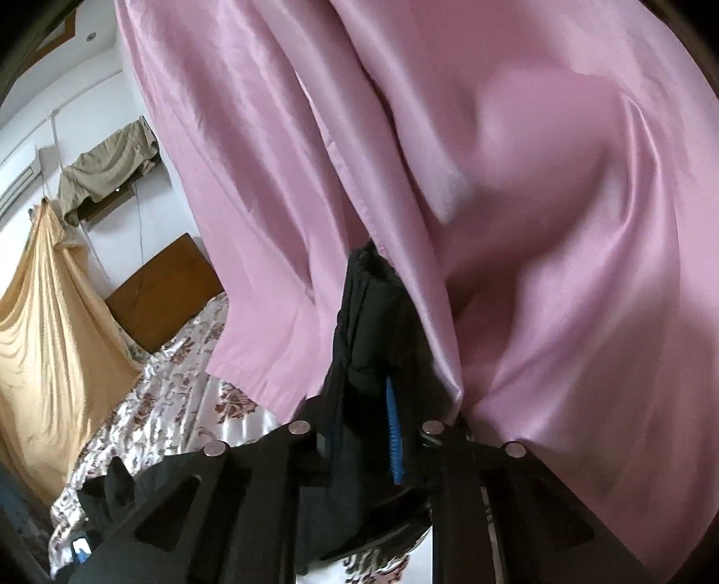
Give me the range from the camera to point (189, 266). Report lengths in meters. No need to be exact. about 1.44 m
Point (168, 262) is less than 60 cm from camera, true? no
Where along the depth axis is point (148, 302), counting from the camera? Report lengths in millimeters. about 1268 mm
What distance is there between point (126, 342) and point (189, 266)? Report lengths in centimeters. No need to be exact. about 61 cm
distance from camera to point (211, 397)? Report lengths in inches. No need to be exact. about 20 in
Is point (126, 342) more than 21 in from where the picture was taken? yes
